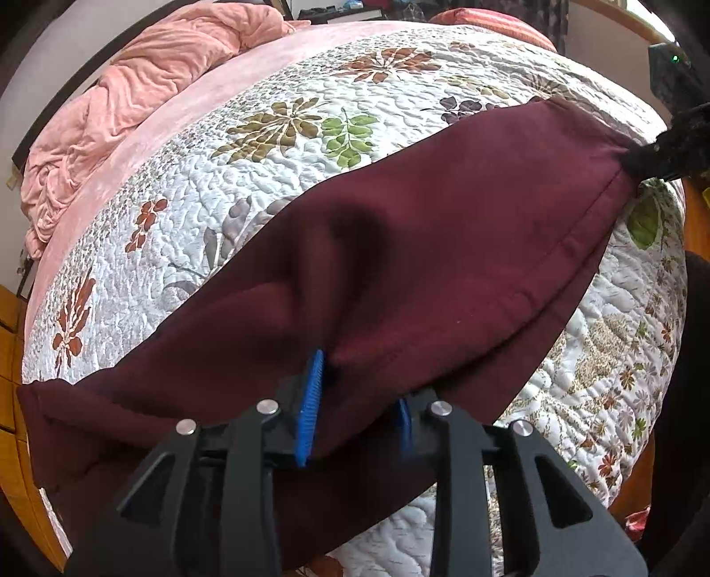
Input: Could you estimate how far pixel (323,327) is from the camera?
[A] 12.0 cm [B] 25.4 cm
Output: [A] 12.0 cm
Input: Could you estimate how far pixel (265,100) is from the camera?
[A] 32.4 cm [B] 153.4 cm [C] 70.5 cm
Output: [A] 32.4 cm
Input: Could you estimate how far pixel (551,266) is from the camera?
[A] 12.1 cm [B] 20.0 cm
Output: [A] 12.1 cm
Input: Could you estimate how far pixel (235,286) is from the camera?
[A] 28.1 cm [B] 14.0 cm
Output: [B] 14.0 cm
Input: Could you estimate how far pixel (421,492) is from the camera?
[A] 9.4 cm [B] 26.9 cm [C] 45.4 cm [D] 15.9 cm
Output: [A] 9.4 cm
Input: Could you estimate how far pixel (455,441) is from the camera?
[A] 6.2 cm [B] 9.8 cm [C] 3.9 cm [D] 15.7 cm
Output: [A] 6.2 cm
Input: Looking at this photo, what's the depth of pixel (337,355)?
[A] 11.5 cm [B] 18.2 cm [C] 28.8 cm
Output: [A] 11.5 cm
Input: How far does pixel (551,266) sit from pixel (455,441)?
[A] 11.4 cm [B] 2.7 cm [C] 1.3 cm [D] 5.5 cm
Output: [A] 11.4 cm
